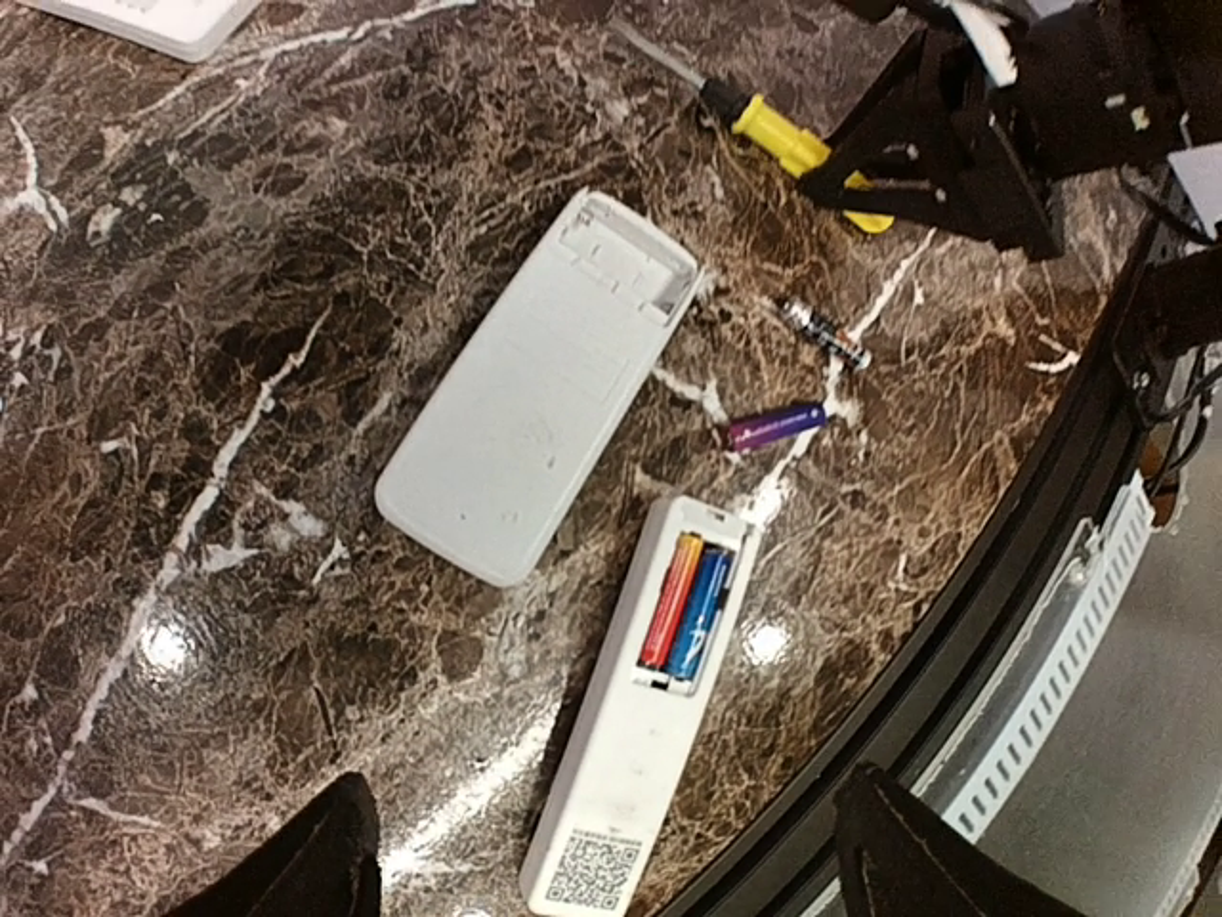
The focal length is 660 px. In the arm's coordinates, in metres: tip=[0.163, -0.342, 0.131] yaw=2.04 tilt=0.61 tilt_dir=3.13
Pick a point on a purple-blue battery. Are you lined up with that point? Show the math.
Purple-blue battery: at (701, 610)
Where the gripper would land if it went straight down: (495, 668)
Error right in the picture ≈ 0.063 m
Error up in the picture ≈ 0.018 m
Picture right, in the arm's axes = (cos(yaw), sin(yaw)) = (cos(2.04), sin(2.04)) = (-0.452, 0.892)
Picture up, in the arm's axes = (-sin(yaw), cos(yaw)) = (-0.892, -0.452)
Move = error right × picture right + error up × picture up = 0.063 × (-0.452, 0.892) + 0.018 × (-0.892, -0.452) = (-0.045, 0.048) m
New position = tip + move = (0.163, -0.342) + (-0.045, 0.048) = (0.118, -0.294) m
Distance to move = √((-0.045)² + 0.048²) = 0.066 m
Lined up (within 0.02 m)? 0.066 ≥ 0.02, so no
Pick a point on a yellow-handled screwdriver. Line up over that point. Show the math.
Yellow-handled screwdriver: at (749, 115)
Where the gripper would land if it went straight down: (495, 668)
Error right in the picture ≈ 0.096 m
Error up in the picture ≈ 0.208 m
Picture right, in the arm's axes = (cos(yaw), sin(yaw)) = (cos(2.04), sin(2.04)) = (-0.452, 0.892)
Picture up, in the arm's axes = (-sin(yaw), cos(yaw)) = (-0.892, -0.452)
Move = error right × picture right + error up × picture up = 0.096 × (-0.452, 0.892) + 0.208 × (-0.892, -0.452) = (-0.229, -0.008) m
New position = tip + move = (0.163, -0.342) + (-0.229, -0.008) = (-0.066, -0.350) m
Distance to move = √((-0.229)² + (-0.008)²) = 0.229 m
Lined up to begin with (within 0.02 m)? 0.229 ≥ 0.02, so no
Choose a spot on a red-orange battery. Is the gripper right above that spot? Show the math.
Red-orange battery: at (690, 545)
Where the gripper would land if it went straight down: (495, 668)
Error right in the picture ≈ 0.059 m
Error up in the picture ≈ 0.039 m
Picture right, in the arm's axes = (cos(yaw), sin(yaw)) = (cos(2.04), sin(2.04)) = (-0.452, 0.892)
Picture up, in the arm's axes = (-sin(yaw), cos(yaw)) = (-0.892, -0.452)
Move = error right × picture right + error up × picture up = 0.059 × (-0.452, 0.892) + 0.039 × (-0.892, -0.452) = (-0.061, 0.035) m
New position = tip + move = (0.163, -0.342) + (-0.061, 0.035) = (0.102, -0.307) m
Distance to move = √((-0.061)² + 0.035²) = 0.070 m
Lined up (within 0.02 m)? 0.070 ≥ 0.02, so no
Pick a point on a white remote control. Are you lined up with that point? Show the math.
White remote control: at (184, 29)
Where the gripper would land if it went straight down: (495, 668)
Error right in the picture ≈ -0.131 m
Error up in the picture ≈ 0.228 m
Picture right, in the arm's axes = (cos(yaw), sin(yaw)) = (cos(2.04), sin(2.04)) = (-0.452, 0.892)
Picture up, in the arm's axes = (-sin(yaw), cos(yaw)) = (-0.892, -0.452)
Move = error right × picture right + error up × picture up = -0.131 × (-0.452, 0.892) + 0.228 × (-0.892, -0.452) = (-0.144, -0.220) m
New position = tip + move = (0.163, -0.342) + (-0.144, -0.220) = (0.019, -0.562) m
Distance to move = √((-0.144)² + (-0.220)²) = 0.263 m
Lined up (within 0.02 m)? 0.263 ≥ 0.02, so no
